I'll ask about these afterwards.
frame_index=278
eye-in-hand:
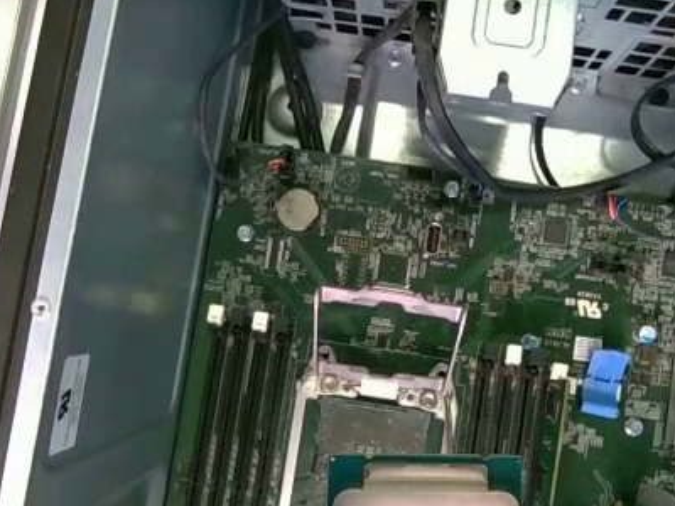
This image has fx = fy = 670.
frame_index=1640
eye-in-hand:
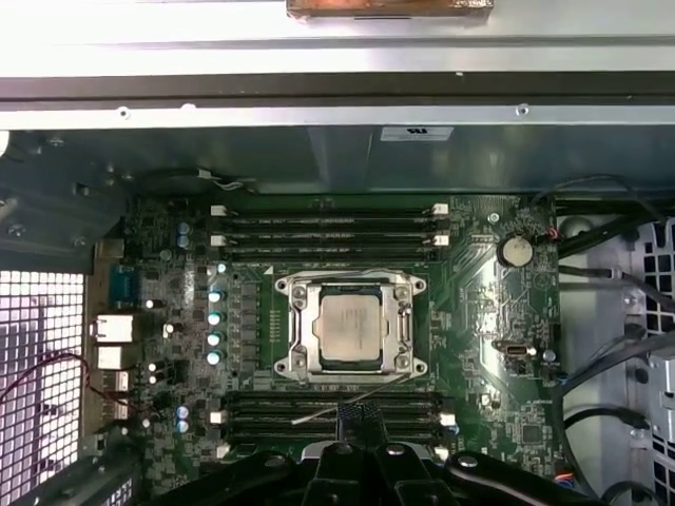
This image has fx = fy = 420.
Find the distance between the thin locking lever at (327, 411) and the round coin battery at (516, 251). about 0.17 m
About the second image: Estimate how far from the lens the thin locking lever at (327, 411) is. about 0.28 m
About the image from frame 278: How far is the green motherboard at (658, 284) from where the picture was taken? about 0.31 m
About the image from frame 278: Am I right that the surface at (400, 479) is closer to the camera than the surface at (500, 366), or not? yes
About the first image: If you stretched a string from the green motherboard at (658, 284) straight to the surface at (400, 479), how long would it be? about 0.21 m
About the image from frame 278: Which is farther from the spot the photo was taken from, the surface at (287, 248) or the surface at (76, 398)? the surface at (287, 248)
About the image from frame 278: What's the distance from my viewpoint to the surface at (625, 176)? about 0.30 m
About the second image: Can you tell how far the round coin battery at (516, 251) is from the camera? about 0.28 m
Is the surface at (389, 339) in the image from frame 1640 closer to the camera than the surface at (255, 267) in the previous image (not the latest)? yes
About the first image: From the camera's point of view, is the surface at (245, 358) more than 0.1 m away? yes
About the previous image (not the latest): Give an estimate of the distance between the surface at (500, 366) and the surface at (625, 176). about 0.11 m
